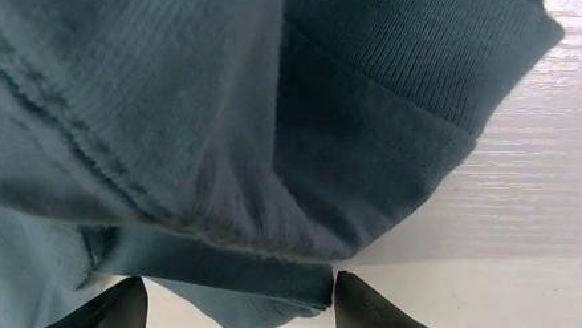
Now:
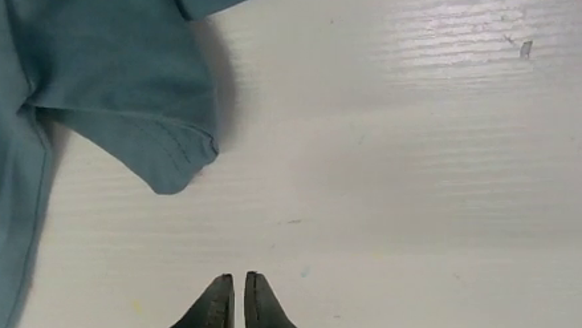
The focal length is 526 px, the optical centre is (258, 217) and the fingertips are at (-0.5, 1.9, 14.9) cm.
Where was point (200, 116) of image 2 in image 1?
[305, 292]
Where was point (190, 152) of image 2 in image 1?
[284, 308]
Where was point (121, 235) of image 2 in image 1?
out of view
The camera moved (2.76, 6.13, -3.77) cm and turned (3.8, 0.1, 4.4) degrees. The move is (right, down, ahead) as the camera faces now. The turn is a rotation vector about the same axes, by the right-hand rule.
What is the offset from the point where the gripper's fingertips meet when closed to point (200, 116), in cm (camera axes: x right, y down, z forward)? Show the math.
Same point in image 1: (305, 292)
Lens distortion: small
Corrected for the turn = (305, 292) rotated by (-3.8, -0.1, -4.4) degrees = (312, 324)
Disparity in y = 324 - 116 = 208 px
Pixels from centre = 324 - 217 = 107 px
Depth = (focal length · move down - pixels from centre · move ahead) / disparity = (526 · 6.13 - 107 · (-3.77)) / 208 = (3224.38 - (-403.39)) / 208 = 3627.77 / 208 = 17.4 cm
Right of the camera = (x - centre x) · depth / focal length = (200 - 258) · 17.4 / 526 = -1.9 cm
Down from the camera = (y - centre y) · depth / focal length = (116 - 217) · 17.4 / 526 = -3.3 cm
Offset = (right, down, depth) - fingertips = (-1.9, -3.3, 17.4) - (-0.5, 1.9, 14.9) = (-1.4, -5.2, 2.5) cm
Between the fingers? no
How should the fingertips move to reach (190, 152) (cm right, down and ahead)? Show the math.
Same point in image 1: (284, 308)
Lens distortion: small
Corrected for the turn = (284, 308) rotated by (-3.8, -0.1, -4.4) degrees = (292, 342)
Disparity in y = 342 - 152 = 190 px
Pixels from centre = 342 - 217 = 125 px
Depth = (focal length · move down - pixels from centre · move ahead) / disparity = (526 · 6.13 - 125 · (-3.77)) / 190 = (3224.38 - (-471.25)) / 190 = 3695.63 / 190 = 19.5 cm
Right of the camera = (x - centre x) · depth / focal length = (190 - 258) · 19.5 / 526 = -2.5 cm
Down from the camera = (y - centre y) · depth / focal length = (152 - 217) · 19.5 / 526 = -2.4 cm
Offset = (right, down, depth) - fingertips = (-2.5, -2.4, 19.5) - (-0.5, 1.9, 14.9) = (-2.0, -4.3, 4.6) cm
Between the fingers? no
